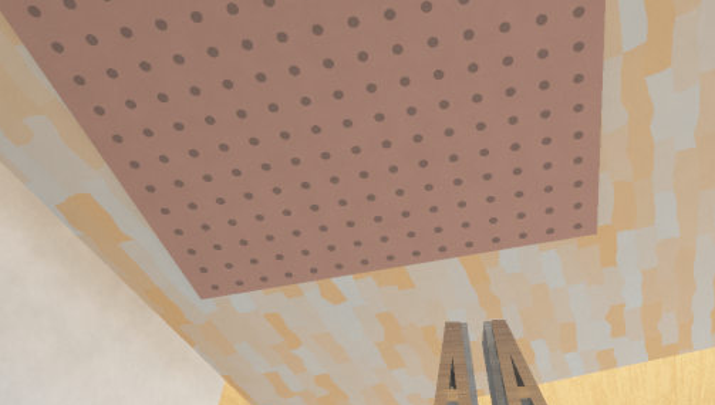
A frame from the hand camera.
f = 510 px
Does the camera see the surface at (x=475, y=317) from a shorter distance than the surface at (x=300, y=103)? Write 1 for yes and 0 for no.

0

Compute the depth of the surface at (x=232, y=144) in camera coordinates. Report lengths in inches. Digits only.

17.8

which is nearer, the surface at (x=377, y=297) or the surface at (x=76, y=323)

surface at (x=377, y=297)

